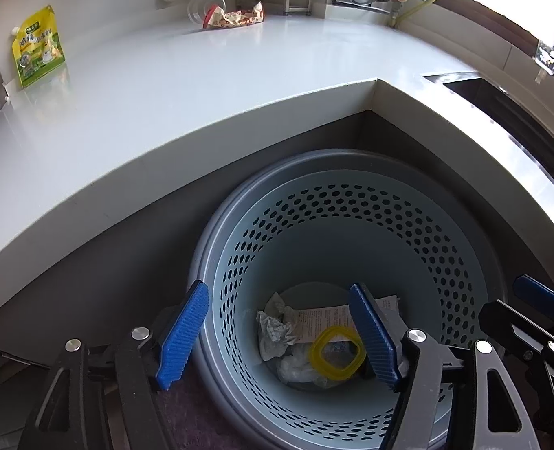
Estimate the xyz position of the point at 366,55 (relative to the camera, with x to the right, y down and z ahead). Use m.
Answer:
(0.111, -0.210, 0.243)

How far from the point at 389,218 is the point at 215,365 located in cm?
23.6

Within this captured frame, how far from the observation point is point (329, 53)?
228mm

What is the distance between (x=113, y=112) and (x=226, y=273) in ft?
0.507

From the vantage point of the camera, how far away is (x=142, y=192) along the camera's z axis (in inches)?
5.15

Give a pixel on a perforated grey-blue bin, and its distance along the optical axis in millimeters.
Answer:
(344, 233), 304 millimeters

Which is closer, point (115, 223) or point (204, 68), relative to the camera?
point (115, 223)

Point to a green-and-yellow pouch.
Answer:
[37,47]

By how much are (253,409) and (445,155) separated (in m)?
0.245

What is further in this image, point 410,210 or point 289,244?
point 289,244

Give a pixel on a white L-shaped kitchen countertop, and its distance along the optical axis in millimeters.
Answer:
[181, 82], 166 millimeters

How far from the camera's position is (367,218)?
0.280 metres

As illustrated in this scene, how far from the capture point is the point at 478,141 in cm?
15.0

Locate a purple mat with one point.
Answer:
(205,433)

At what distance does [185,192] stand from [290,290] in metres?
0.279

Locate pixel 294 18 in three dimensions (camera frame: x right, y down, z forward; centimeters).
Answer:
(3.5, -43.1, 38.9)

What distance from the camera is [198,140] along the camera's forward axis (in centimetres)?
13.4

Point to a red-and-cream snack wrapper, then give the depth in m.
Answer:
(234, 19), 0.305 m

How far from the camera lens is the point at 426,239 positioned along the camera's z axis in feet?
0.804

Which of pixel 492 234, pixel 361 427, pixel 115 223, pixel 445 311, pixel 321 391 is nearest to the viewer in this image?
pixel 115 223

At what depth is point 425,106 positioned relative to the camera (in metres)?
0.173

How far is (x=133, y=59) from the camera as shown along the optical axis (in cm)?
22.4

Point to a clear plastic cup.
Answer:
[203, 5]
